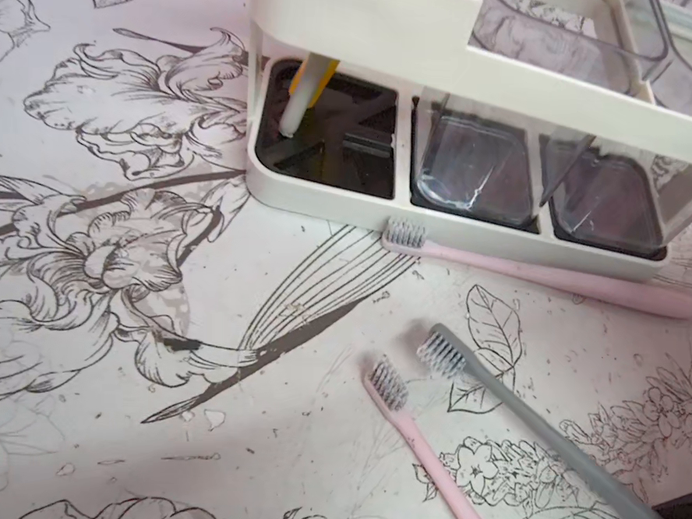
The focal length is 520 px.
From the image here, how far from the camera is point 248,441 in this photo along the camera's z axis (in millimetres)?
194

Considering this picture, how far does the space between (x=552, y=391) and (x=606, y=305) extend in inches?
2.59

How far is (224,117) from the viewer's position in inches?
11.04

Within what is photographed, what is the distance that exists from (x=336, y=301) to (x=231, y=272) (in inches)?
1.77

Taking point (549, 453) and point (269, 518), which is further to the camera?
point (549, 453)

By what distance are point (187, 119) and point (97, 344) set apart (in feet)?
0.376

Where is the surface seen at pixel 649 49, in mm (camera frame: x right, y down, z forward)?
(122, -78, 204)

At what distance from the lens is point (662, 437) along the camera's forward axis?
222mm

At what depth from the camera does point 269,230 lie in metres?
0.248

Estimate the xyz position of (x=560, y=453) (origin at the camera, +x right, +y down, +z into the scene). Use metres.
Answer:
(0.092, 0.079, 0.208)

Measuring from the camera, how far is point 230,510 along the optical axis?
180 millimetres

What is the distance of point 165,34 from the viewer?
30.3 cm

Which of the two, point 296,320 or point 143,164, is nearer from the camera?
point 296,320

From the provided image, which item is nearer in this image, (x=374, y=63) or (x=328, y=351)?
(x=374, y=63)

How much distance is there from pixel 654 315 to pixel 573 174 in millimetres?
86

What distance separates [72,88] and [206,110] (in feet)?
0.183

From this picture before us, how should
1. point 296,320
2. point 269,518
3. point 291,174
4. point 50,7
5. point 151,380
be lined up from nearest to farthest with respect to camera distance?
point 269,518, point 151,380, point 296,320, point 291,174, point 50,7

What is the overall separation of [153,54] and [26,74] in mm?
55

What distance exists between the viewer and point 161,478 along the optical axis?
18.3cm

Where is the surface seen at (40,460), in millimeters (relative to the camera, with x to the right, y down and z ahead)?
(-97, 62, 181)

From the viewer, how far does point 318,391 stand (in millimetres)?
209

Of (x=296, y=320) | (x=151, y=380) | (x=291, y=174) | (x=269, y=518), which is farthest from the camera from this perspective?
(x=291, y=174)

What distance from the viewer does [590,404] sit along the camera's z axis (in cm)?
22.5
